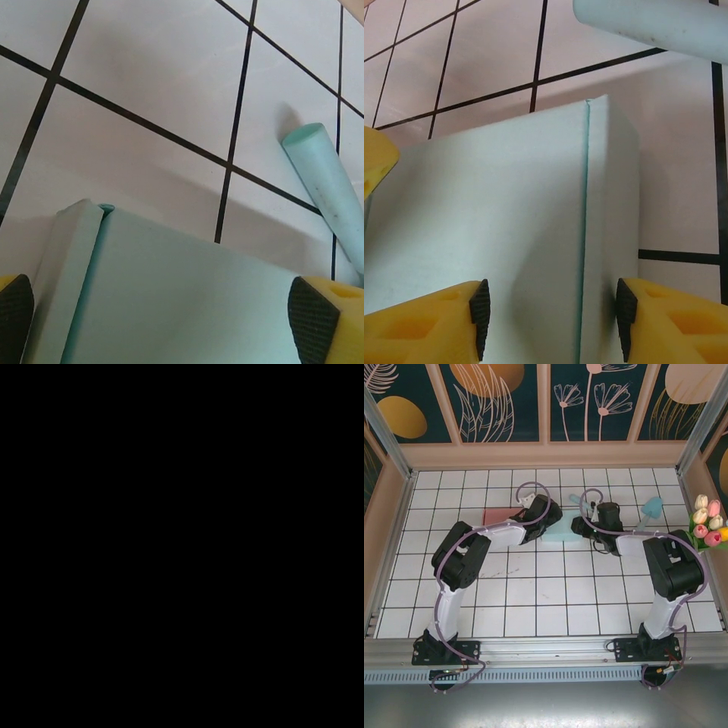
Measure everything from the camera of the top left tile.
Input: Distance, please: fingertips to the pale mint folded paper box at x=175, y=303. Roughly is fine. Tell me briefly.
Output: Approximately 5 millimeters.
